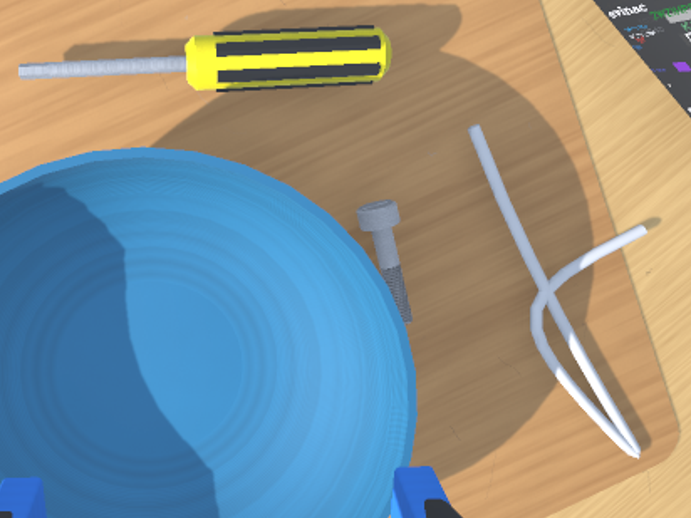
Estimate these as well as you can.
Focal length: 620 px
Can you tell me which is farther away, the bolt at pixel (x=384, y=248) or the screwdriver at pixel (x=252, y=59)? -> the bolt
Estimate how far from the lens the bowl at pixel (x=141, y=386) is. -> 24 cm
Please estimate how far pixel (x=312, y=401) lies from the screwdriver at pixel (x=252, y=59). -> 13 cm
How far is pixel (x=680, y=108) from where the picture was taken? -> 28 cm
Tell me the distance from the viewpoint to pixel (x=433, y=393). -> 28 cm
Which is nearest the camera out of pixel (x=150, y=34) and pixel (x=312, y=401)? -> pixel (x=150, y=34)
